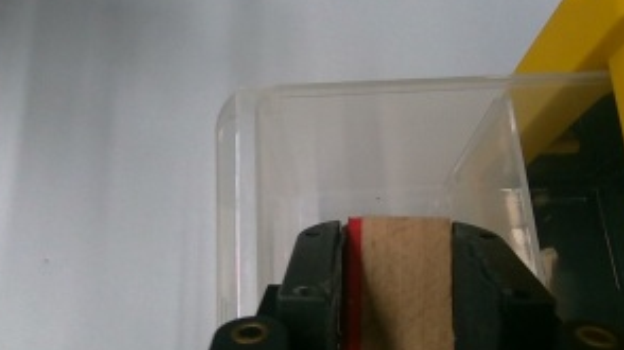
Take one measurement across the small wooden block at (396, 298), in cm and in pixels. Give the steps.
Actual size ≈ 1.8 cm
Edge pixels: (347, 298), (451, 298)
Size in pixels = 451 − 347 = 104 px
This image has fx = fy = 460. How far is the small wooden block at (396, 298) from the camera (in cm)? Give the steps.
Distance = focal length × actual size / size in pixels = 460 × 1.8 / 104 = 8.0 cm
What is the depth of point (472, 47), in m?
0.25
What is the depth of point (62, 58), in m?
0.24
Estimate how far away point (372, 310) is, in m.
0.08
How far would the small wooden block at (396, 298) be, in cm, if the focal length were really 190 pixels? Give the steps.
Distance = focal length × actual size / size in pixels = 190 × 1.8 / 104 = 3.3 cm
